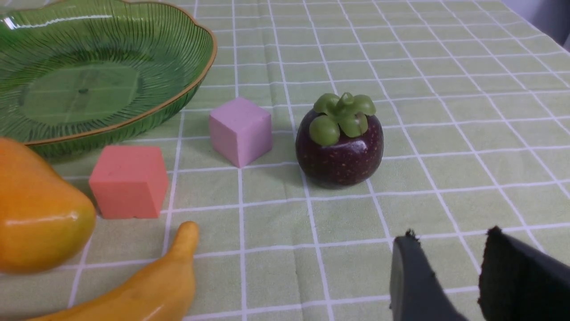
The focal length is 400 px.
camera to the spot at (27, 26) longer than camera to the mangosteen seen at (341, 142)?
yes
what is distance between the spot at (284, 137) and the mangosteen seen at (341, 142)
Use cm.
around 8.4 centimetres
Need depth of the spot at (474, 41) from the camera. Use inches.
around 18.7 inches
